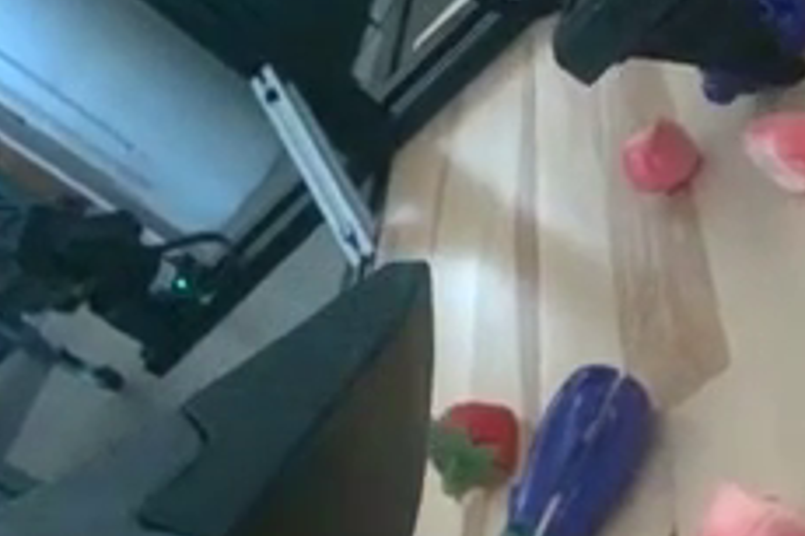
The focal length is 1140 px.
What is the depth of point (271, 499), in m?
0.07
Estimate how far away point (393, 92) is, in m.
0.83
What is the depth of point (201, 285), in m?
0.89
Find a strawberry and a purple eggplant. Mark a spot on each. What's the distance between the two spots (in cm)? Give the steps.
Strawberry: at (474, 432), depth ~ 43.1 cm
Purple eggplant: at (600, 425), depth ~ 37.0 cm
Gap across the image ~ 5.0 cm
Depth gap = 43.1 - 37.0 = 6.1 cm
Distance = sqrt(gap across the image**2 + depth gap**2) = sqrt(5.0**2 + 6.1**2) = 7.9 cm
